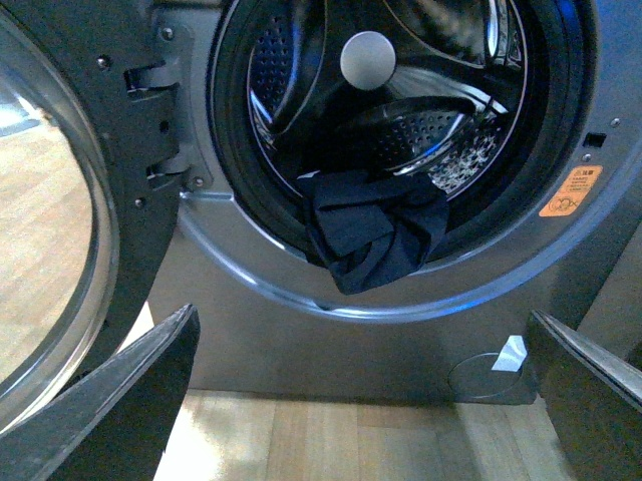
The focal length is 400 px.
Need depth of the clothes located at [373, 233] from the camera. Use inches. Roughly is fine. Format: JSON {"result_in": 19}
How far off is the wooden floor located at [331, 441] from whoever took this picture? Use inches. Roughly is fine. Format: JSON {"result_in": 24}
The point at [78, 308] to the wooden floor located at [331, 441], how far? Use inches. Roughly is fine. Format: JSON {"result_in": 18}
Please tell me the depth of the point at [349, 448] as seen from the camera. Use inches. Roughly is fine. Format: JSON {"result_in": 24}
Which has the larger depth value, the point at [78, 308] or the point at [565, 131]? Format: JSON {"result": "point at [565, 131]"}
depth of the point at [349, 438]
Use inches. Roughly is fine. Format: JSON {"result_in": 25}
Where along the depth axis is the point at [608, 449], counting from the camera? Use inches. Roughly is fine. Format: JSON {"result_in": 3}
